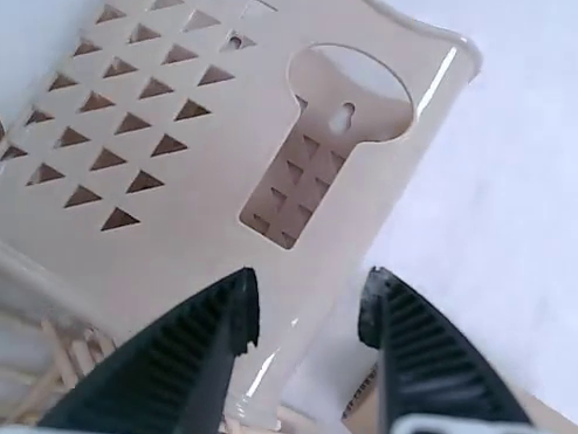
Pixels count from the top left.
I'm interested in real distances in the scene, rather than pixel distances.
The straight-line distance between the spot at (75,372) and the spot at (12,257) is 3.2 inches.
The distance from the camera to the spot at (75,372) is 9.3 inches.
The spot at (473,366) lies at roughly 3.7 inches from the camera.
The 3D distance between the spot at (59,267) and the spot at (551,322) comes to 8.6 inches.
